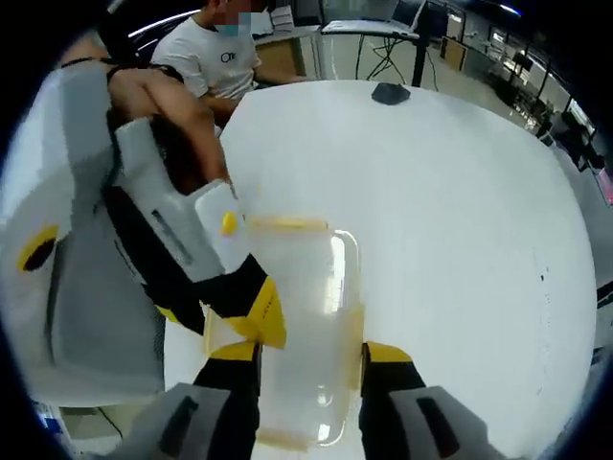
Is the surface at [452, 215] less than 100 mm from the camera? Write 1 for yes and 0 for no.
0

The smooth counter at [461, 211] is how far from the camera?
Around 221 mm

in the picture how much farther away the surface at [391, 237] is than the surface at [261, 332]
Around 134 mm

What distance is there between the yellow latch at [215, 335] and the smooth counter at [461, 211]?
Around 355 mm

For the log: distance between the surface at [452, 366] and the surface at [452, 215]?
Around 193 mm

